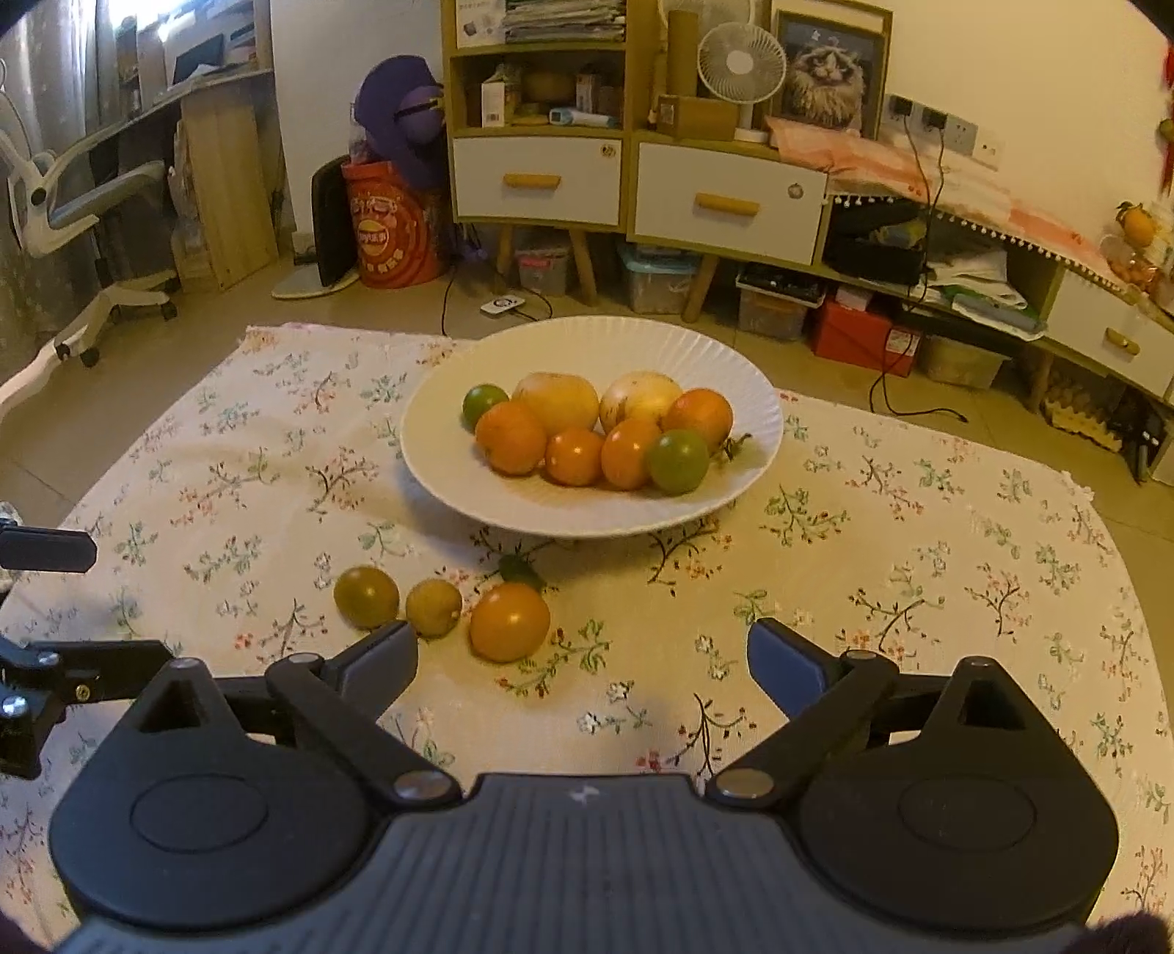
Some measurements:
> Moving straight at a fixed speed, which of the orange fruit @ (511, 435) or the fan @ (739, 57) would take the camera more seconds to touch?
The fan.
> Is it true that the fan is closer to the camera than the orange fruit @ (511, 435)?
No.
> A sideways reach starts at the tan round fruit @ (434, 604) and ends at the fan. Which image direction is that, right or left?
Right.
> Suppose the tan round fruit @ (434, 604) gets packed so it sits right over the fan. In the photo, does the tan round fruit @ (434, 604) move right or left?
Right.
